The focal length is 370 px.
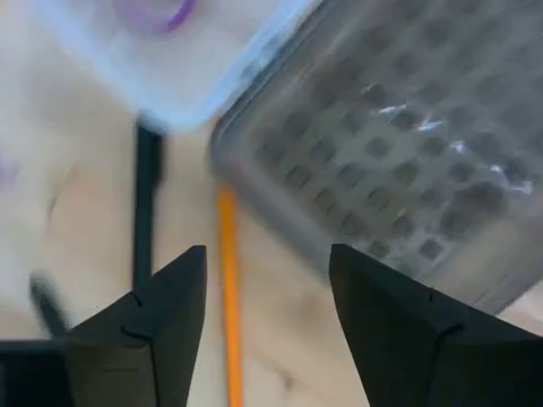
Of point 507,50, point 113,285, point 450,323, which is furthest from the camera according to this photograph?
point 113,285

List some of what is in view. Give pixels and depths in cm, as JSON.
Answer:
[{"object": "orange pencil", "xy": [226, 271], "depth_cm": 18.4}, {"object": "black pen", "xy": [147, 197], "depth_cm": 17.9}]

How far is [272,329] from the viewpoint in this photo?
190mm

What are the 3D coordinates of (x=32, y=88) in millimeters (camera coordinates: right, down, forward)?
(-119, -57, 173)

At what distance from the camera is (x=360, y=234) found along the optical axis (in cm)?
17.9

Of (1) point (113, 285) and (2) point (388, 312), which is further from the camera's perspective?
(1) point (113, 285)

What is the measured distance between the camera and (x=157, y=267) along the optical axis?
0.611 feet

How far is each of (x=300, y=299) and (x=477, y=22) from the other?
0.148m

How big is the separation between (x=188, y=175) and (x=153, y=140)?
0.024m

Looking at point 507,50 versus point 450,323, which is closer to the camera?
point 450,323

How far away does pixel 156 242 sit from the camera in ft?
0.605

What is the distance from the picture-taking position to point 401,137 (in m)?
0.171

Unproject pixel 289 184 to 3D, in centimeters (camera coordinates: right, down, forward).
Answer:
(0.8, -0.9, 17.6)

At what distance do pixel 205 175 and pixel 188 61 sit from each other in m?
0.054

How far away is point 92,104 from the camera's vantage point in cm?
17.4

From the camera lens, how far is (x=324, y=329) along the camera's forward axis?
0.189 meters

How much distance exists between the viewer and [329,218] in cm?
17.8

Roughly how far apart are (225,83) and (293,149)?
4.4cm
